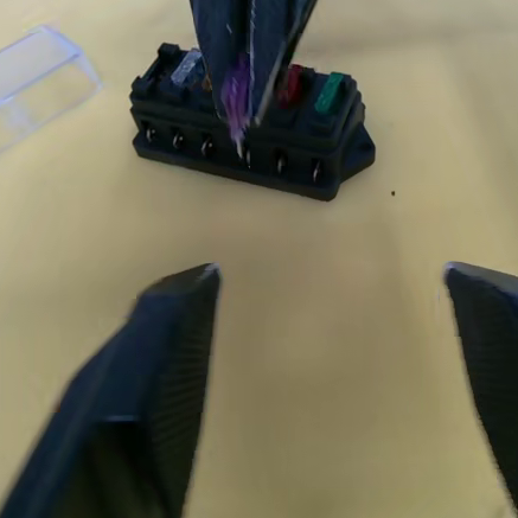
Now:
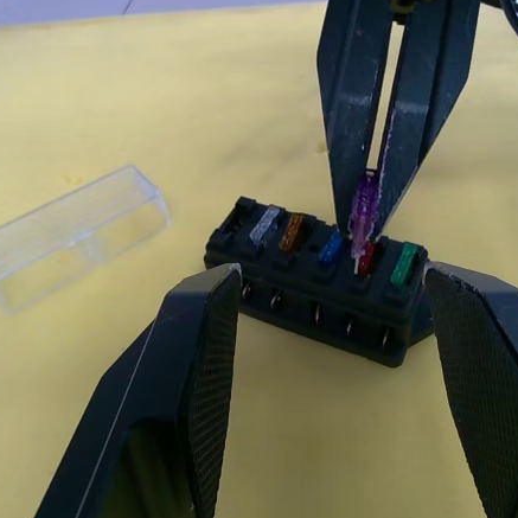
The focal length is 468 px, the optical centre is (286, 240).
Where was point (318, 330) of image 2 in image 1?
[249, 171]
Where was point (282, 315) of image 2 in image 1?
[214, 161]
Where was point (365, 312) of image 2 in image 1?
[293, 145]
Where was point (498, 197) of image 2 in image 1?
[439, 34]
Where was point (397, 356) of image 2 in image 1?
[330, 188]
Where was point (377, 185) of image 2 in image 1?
moved
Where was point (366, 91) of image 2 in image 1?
moved
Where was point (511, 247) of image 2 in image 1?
[449, 82]
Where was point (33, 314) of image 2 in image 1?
out of view
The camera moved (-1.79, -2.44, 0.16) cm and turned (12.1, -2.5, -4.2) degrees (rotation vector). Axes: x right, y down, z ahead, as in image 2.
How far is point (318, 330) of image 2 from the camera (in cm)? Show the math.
Match in image 1: (249, 171)
Lens distortion: small
Without the rotation = (249, 171) rotated by (-12.1, 2.5, 4.2) degrees = (271, 269)
Parallax in y = 269 − 330 = -61 px
Pixels from centre = 269 − 240 = 29 px
Depth = (focal length × move down − pixels from centre × move ahead) / parallax = (468 × (-2.44) − 29 × 0.16) / (-61) = (-1141.92 − 4.64) / (-61) = -1146.56 / (-61) = 18.8 cm
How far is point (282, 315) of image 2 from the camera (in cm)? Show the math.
Match in image 1: (214, 161)
Lens distortion: small
Without the rotation = (214, 161) rotated by (-12.1, 2.5, 4.2) degrees = (238, 256)
Parallax in y = 256 − 315 = -59 px
Pixels from centre = 256 − 240 = 16 px
Depth = (focal length × move down − pixels from centre × move ahead) / parallax = (468 × (-2.44) − 16 × 0.16) / (-59) = (-1141.92 − 2.56) / (-59) = -1144.48 / (-59) = 19.4 cm
